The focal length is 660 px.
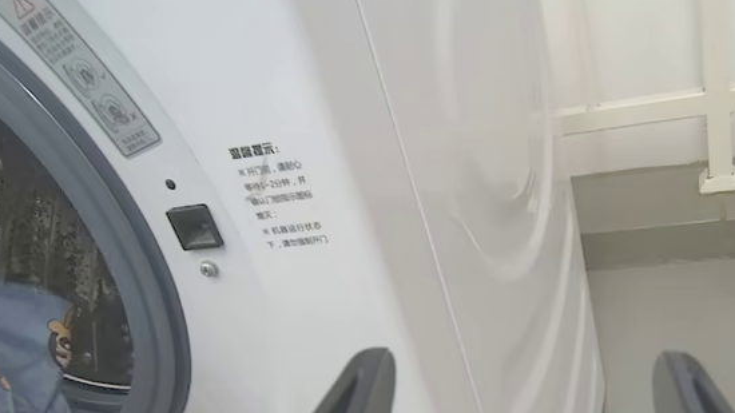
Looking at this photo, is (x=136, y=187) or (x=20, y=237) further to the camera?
(x=20, y=237)

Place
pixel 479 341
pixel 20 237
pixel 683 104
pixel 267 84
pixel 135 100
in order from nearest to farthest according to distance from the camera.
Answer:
pixel 267 84 < pixel 135 100 < pixel 479 341 < pixel 20 237 < pixel 683 104

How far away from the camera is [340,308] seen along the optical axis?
0.298m

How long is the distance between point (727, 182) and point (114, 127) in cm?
101.5

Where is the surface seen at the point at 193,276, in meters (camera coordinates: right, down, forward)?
(-0.086, 0.037, 0.356)

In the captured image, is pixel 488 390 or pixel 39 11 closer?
pixel 39 11

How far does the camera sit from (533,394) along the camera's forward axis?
1.547ft

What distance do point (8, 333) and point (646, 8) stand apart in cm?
98.3

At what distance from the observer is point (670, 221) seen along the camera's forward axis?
1004mm

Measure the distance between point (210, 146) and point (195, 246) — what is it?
72 millimetres

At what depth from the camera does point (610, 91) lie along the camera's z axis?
3.673ft

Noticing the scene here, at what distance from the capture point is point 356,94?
0.279 metres

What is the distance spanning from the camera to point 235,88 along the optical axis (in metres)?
0.270

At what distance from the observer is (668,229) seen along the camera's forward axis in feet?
3.268

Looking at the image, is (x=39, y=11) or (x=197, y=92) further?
(x=39, y=11)

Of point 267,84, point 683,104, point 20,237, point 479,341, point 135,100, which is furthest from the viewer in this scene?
point 683,104

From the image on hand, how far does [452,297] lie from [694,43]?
0.895 m

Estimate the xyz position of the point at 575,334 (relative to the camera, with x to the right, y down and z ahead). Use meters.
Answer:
(0.212, 0.131, 0.647)

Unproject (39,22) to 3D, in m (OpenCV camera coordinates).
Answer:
(-0.135, -0.075, 0.326)

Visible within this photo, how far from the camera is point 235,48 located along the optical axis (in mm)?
262

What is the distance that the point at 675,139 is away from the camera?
3.750ft

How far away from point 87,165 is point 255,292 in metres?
0.100

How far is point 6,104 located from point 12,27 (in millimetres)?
38
